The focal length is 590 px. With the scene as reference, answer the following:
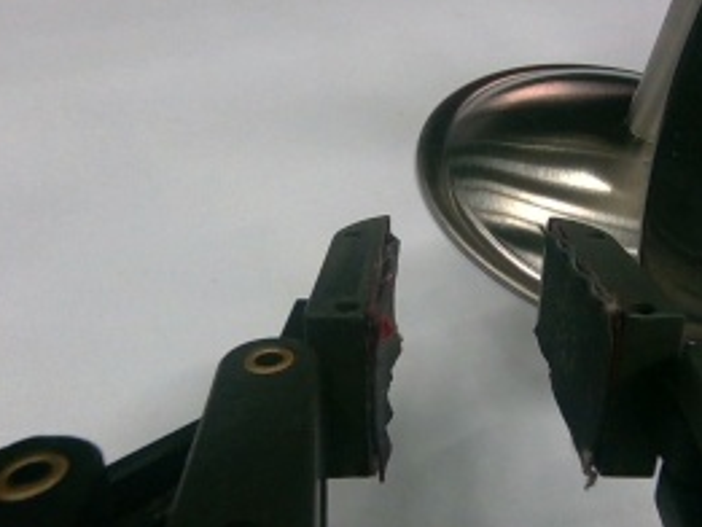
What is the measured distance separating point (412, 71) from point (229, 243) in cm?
11.9

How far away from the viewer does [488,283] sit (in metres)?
0.160

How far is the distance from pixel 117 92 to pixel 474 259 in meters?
0.151

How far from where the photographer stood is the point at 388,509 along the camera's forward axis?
0.391 ft

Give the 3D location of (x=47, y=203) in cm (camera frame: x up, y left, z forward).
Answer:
(1.8, 9.0, 18.4)

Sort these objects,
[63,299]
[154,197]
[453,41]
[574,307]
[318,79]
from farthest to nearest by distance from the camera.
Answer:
[453,41] → [318,79] → [154,197] → [63,299] → [574,307]

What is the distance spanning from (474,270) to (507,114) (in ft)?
0.252

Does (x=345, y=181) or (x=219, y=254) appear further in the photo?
(x=345, y=181)

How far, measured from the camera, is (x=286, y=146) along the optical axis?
0.669ft

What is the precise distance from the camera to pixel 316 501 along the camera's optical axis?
5.1 cm

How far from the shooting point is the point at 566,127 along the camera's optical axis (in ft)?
0.656

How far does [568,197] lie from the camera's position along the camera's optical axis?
177 millimetres

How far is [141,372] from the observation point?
0.469ft

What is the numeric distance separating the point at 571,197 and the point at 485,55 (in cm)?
10.5

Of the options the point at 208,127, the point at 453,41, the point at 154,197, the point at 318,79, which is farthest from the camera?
the point at 453,41

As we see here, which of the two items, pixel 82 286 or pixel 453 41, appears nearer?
pixel 82 286

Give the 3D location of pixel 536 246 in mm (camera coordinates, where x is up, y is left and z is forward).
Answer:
(5, -54, 165)

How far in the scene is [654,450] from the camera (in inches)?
2.93

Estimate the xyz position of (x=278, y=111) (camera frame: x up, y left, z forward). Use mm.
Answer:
(56, 26, 219)

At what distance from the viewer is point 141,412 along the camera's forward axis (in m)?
0.136

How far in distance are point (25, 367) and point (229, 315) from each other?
0.047 m

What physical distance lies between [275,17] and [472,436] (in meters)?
0.220
